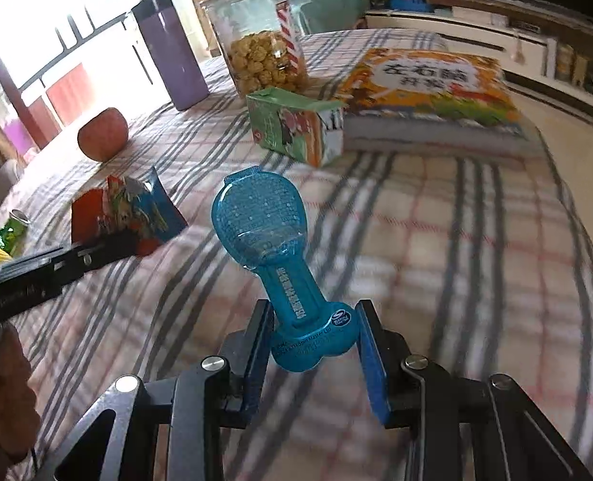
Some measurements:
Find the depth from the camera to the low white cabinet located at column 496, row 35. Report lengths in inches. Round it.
roughly 37 inches

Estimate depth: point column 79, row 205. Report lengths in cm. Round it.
roughly 15 centimetres

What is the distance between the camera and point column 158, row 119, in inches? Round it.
roughly 16 inches

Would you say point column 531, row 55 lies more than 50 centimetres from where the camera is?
yes

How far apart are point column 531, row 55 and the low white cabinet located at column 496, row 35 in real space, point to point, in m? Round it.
roughly 0.21 metres

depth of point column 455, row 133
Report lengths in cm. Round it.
roughly 18 centimetres

